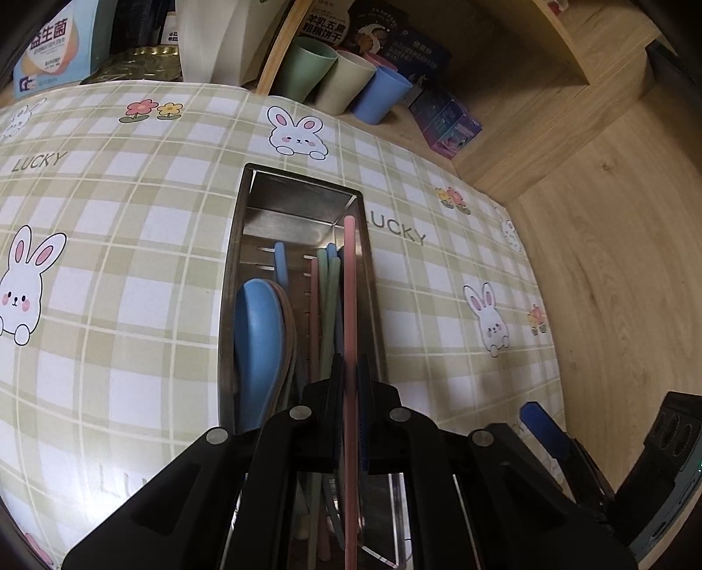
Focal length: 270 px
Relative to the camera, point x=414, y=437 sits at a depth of 7 centimeters.
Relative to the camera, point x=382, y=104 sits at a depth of 38 centimeters.
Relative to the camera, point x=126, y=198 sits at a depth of 15 centimeters.
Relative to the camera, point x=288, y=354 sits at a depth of 14 centimeters.
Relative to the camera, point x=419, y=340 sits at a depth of 23 centimeters.
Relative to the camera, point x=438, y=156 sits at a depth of 50 centimeters.
